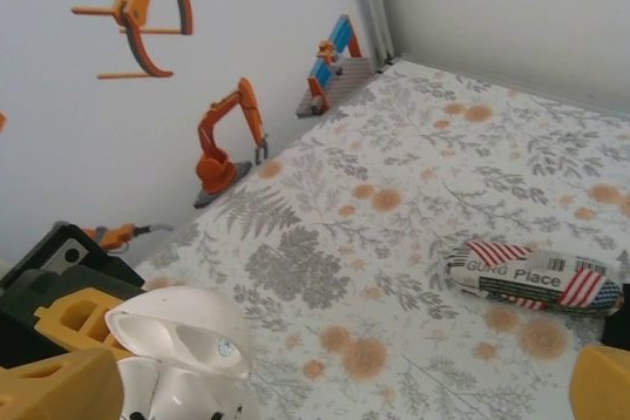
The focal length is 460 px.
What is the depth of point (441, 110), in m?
0.719
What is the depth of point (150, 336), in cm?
12.6
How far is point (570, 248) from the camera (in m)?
0.492
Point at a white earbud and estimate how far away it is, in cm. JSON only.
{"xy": [184, 406], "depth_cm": 11.3}
